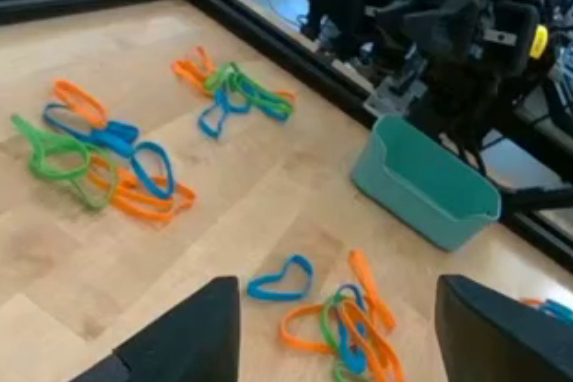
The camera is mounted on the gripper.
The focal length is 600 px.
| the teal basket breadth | 14cm |
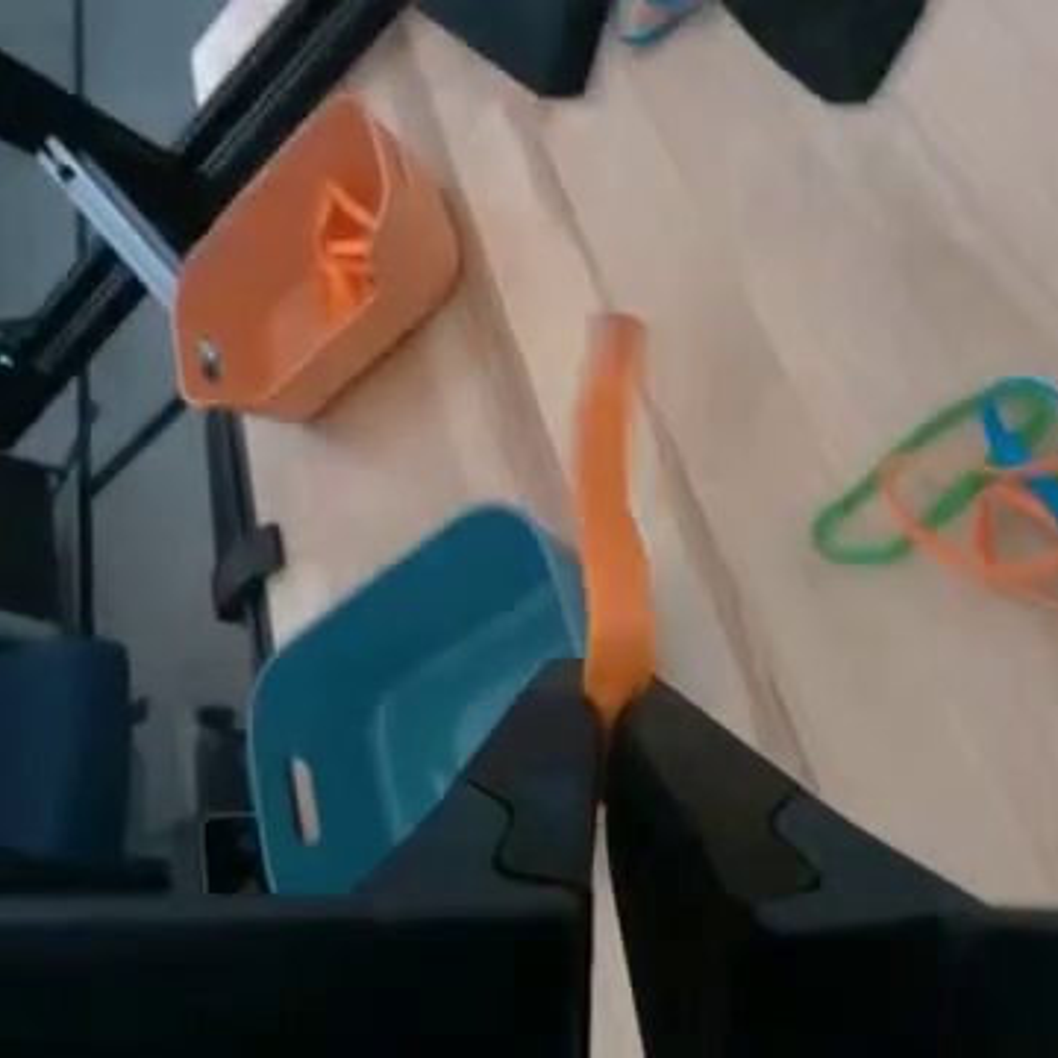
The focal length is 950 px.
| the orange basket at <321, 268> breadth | 16cm |
